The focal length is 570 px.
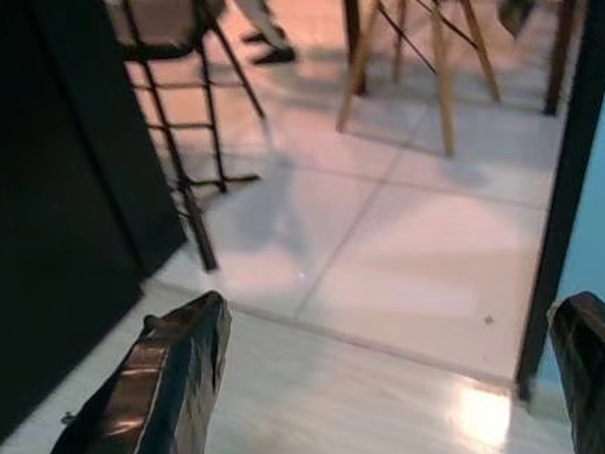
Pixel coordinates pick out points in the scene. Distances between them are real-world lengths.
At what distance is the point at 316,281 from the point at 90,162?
464 mm

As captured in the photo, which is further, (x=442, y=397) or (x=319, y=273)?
(x=319, y=273)

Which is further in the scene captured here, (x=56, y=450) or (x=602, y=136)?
(x=602, y=136)

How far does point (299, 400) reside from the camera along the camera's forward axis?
35.81 inches

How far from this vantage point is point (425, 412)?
86.7cm

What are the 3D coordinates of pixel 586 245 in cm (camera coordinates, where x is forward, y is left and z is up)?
(65.6, -33.8, -2.1)

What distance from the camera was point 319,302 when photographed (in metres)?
1.08

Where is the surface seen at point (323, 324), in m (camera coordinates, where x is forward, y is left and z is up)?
(1.032, -0.039, -0.178)

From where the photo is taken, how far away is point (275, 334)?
102.6 cm

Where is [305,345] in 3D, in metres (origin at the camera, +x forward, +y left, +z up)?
(0.997, -0.006, -0.209)

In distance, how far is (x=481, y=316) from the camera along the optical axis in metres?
1.01

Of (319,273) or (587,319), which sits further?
(319,273)

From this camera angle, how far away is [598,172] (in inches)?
23.39

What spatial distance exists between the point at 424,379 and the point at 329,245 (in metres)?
0.39

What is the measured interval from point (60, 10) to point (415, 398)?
803 mm

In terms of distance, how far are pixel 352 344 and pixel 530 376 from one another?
0.30m

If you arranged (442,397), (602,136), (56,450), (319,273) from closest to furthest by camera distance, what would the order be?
(56,450), (602,136), (442,397), (319,273)

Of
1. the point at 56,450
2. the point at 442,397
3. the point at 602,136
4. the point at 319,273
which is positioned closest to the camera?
the point at 56,450

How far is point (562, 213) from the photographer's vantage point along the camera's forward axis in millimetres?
652

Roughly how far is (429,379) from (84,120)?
27.41 inches

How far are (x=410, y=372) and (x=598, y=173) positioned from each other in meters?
0.47

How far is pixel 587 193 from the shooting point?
2.023ft

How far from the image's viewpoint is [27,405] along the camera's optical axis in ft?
3.11
